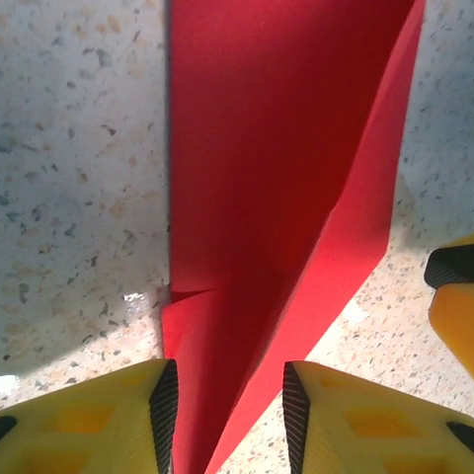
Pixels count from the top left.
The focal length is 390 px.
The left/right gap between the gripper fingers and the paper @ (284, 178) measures 0.016 m to the right.
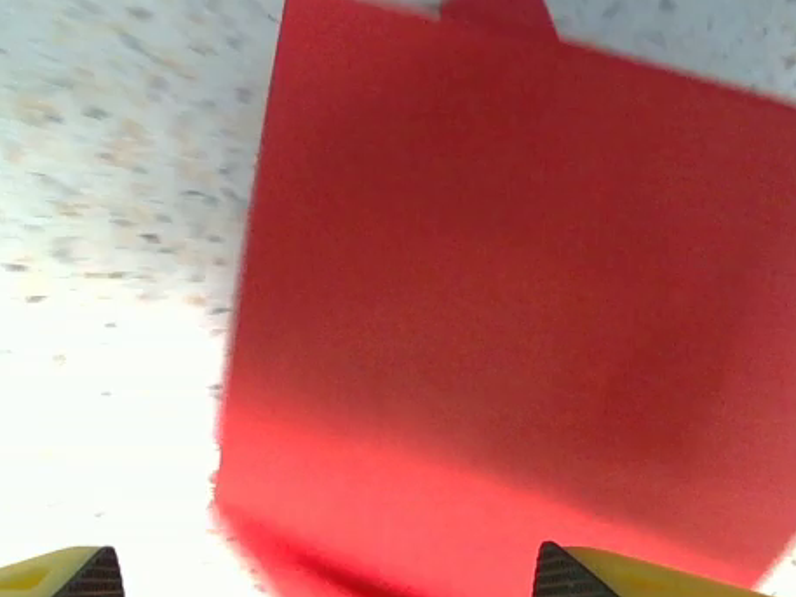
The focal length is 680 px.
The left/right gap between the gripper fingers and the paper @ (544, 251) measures 0.040 m to the right.
